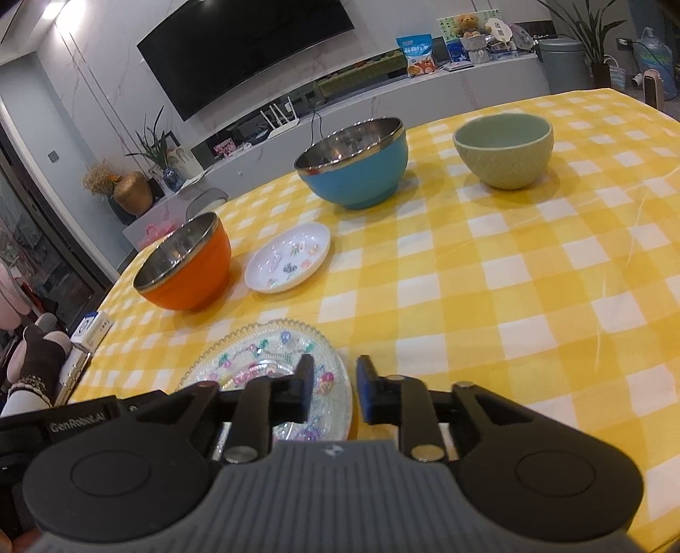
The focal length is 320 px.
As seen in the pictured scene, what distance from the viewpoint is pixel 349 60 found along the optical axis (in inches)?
58.33

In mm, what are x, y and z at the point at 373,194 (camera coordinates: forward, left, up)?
(317, -40, 94)

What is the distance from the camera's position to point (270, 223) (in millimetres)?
429

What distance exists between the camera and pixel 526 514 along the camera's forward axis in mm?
35

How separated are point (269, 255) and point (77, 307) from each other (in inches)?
118.54

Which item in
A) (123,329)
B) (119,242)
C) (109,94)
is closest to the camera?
(123,329)

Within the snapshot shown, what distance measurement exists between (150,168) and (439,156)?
2.387 meters

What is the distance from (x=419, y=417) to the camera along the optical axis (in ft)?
0.235

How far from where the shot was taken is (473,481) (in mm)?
46

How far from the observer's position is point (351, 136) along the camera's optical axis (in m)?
0.358

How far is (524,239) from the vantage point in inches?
8.16

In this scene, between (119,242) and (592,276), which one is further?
(119,242)

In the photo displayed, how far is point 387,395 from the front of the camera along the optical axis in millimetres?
92

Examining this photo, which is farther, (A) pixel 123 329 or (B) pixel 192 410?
(A) pixel 123 329

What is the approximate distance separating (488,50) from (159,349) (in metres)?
1.891

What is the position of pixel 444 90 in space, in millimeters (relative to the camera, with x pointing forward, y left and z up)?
(1322, -554, 987)

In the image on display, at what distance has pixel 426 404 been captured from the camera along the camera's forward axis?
0.078 m

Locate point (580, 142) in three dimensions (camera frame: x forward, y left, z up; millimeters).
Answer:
(257, -283, 166)

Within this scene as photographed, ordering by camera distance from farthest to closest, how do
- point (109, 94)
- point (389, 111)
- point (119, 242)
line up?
point (119, 242), point (109, 94), point (389, 111)

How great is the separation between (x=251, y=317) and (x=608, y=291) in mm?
288

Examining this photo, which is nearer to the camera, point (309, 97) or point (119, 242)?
point (309, 97)

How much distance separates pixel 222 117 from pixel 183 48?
56.7 centimetres

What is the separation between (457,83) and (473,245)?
1.530 metres
